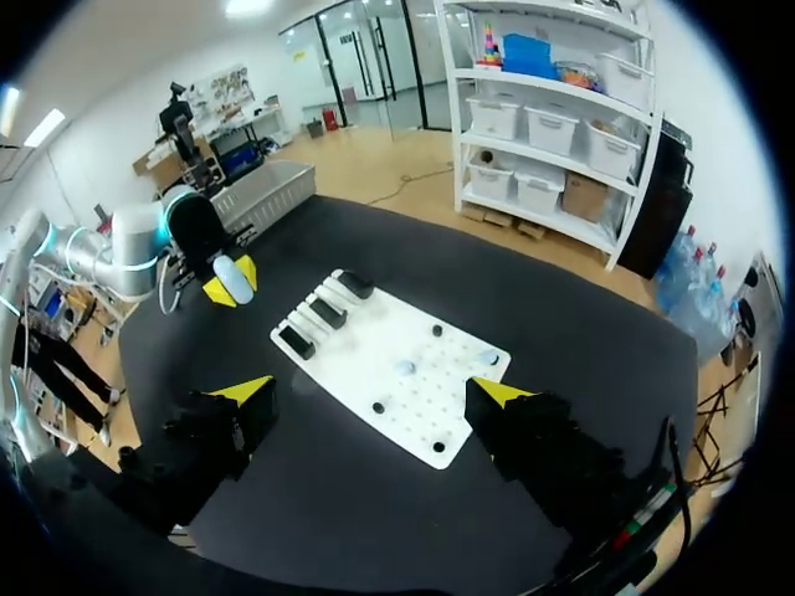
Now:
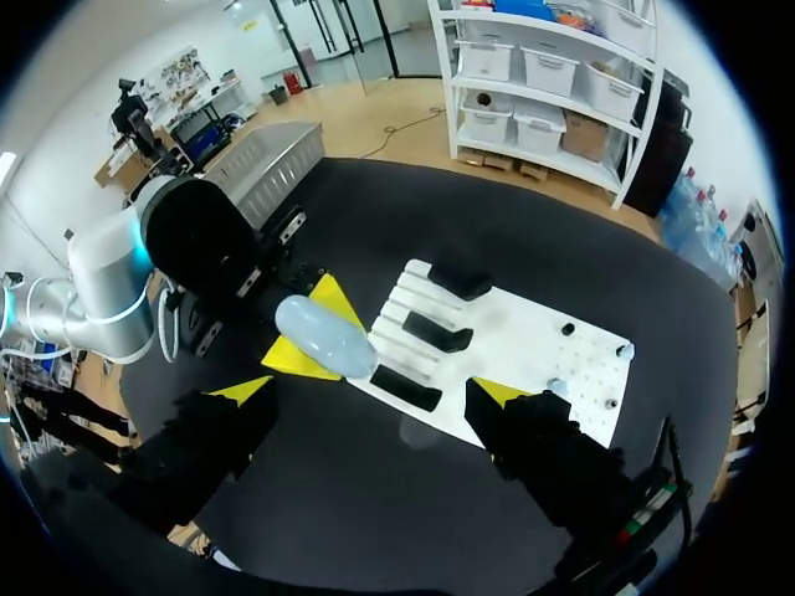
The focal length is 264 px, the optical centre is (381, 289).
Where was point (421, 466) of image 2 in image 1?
[296, 406]
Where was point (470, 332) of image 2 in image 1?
[346, 313]
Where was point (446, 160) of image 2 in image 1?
[449, 213]
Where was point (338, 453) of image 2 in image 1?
hidden
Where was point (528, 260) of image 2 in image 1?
[425, 279]
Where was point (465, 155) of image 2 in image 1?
[468, 210]
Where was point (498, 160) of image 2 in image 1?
[498, 217]
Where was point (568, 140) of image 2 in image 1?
[567, 201]
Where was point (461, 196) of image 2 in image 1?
[394, 231]
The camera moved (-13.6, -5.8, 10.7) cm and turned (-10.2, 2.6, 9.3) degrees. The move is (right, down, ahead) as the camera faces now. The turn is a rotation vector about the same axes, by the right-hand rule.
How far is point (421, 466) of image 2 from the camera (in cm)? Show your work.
Same point in image 1: (296, 406)
Lens distortion: too large to triangulate
Depth by eye: about 20.4 cm
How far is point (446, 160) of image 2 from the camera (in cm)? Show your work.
Same point in image 1: (449, 213)
Lens distortion: too large to triangulate
Depth by eye: about 152.9 cm
